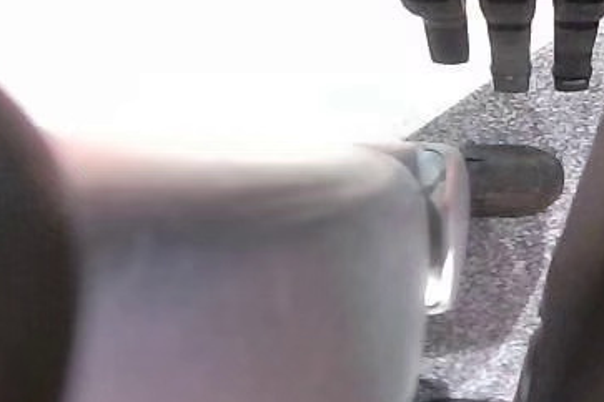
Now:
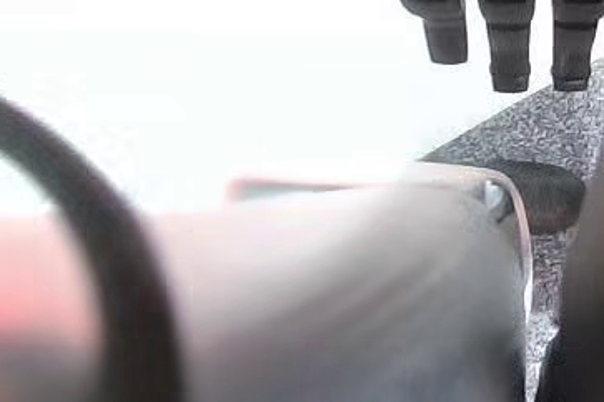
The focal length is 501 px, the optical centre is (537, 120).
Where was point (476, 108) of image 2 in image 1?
[442, 93]
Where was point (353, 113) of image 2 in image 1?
[314, 109]
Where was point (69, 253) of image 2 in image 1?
out of view
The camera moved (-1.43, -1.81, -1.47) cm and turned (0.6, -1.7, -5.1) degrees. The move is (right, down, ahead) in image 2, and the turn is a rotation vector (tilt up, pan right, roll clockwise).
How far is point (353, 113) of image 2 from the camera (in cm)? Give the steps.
Match in image 1: (314, 109)
Lens distortion: small
Without the rotation = (314, 109) rotated by (-0.6, 1.7, 5.1) degrees = (333, 95)
Parallax in x = 333 - 353 = -20 px
Pixels from centre = 333 - 537 = -204 px
Depth = (focal length · move right - pixels from centre · move ahead) / parallax = (501 · (-1.43) - (-204) · (-1.47)) / (-20) = (-716.43 - 299.88) / (-20) = -1016.31 / (-20) = 50.8 cm
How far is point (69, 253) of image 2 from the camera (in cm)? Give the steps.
Match in image 1: out of view, so can't triangulate
Depth ≈ 11.3 cm
